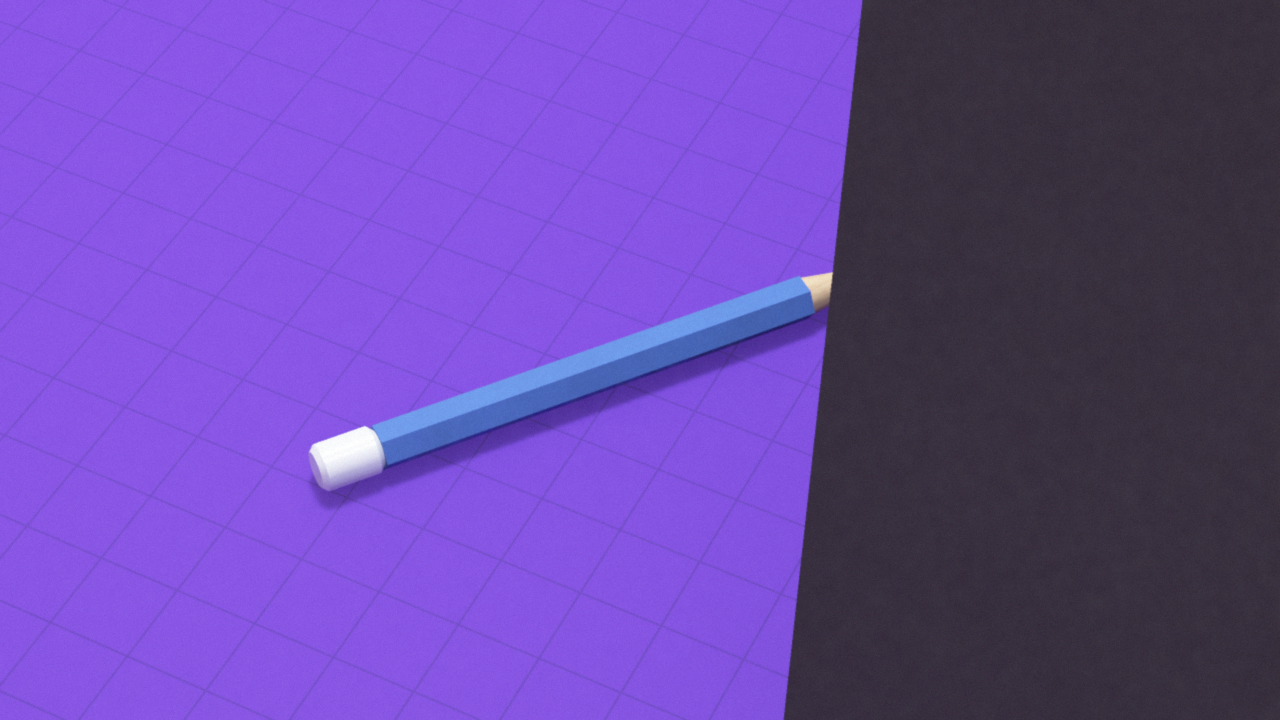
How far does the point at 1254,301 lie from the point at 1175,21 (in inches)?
1.45

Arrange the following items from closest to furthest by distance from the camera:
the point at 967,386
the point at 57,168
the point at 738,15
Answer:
the point at 967,386 < the point at 57,168 < the point at 738,15

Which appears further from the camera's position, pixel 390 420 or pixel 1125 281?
pixel 390 420

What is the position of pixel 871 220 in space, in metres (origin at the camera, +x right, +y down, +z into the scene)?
(0.026, -0.016, 0.301)

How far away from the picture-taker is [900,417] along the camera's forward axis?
0.322 metres

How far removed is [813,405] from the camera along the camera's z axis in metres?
0.465

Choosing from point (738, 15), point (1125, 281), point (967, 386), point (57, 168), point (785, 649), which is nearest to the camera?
point (1125, 281)

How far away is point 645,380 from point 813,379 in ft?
0.097

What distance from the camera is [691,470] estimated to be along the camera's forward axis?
1.492ft

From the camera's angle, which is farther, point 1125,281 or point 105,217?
point 105,217

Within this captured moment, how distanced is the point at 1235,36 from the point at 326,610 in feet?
0.707

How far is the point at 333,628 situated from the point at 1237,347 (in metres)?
0.186

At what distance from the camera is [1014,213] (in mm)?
291

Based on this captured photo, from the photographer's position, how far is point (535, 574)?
43.9 centimetres

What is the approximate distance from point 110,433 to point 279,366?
0.032m

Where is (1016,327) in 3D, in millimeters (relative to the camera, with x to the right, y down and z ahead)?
(43, -4, 303)

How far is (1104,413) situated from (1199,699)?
0.049 meters

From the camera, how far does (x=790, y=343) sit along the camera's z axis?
475 millimetres

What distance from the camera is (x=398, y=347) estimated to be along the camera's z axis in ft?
1.549

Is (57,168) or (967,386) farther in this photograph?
(57,168)

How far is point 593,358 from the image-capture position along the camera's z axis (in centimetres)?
46.1

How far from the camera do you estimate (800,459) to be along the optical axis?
0.457 metres

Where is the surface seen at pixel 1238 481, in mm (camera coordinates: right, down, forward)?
(68, 14, 306)
